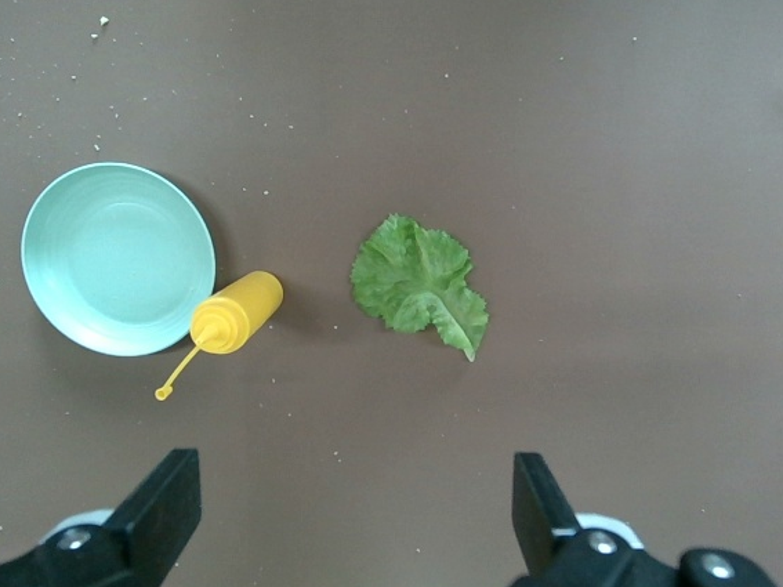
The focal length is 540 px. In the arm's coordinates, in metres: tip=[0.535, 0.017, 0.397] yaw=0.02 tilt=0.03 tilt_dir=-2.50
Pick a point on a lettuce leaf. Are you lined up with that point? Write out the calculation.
Lettuce leaf: pixel (410, 268)
Going straight down, the gripper lands at: (393, 276)
Error right in the picture ≈ 0.017 m
Error up in the picture ≈ 0.008 m
Picture right, in the arm's axes = (cos(yaw), sin(yaw)) = (cos(0.02), sin(0.02)) = (1.000, 0.020)
Picture up, in the arm's axes = (-sin(yaw), cos(yaw)) = (-0.020, 1.000)
Move = error right · picture right + error up · picture up = 0.017 · (1.000, 0.020) + 0.008 · (-0.020, 1.000) = (0.017, 0.008) m
Goal = tip + move = (0.535, 0.017) + (0.017, 0.008) = (0.552, 0.025) m
Length of the move = √(0.017² + 0.008²) = 0.019 m
Lined up (within 0.02 m)? 0.019 < 0.02, so yes
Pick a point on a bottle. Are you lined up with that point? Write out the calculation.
Bottle: pixel (229, 316)
Going straight down, the gripper lands at: (393, 276)
Error right in the picture ≈ -0.125 m
Error up in the picture ≈ -0.009 m
Picture right, in the arm's axes = (cos(yaw), sin(yaw)) = (cos(0.02), sin(0.02)) = (1.000, 0.020)
Picture up, in the arm's axes = (-sin(yaw), cos(yaw)) = (-0.020, 1.000)
Move = error right · picture right + error up · picture up = -0.125 · (1.000, 0.020) + (-0.009) · (-0.020, 1.000) = (-0.125, -0.011) m
Goal = tip + move = (0.535, 0.017) + (-0.125, -0.011) = (0.410, 0.006) m
Length of the move = √((-0.125)² + (-0.011)²) = 0.125 m
Lined up (within 0.02 m)? 0.125 ≥ 0.02, so no
